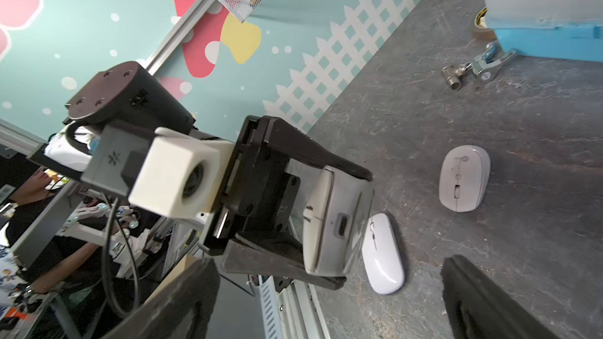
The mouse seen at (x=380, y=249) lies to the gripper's right.
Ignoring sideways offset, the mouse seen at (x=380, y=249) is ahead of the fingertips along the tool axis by 200 millimeters.
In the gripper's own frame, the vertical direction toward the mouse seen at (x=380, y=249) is down.
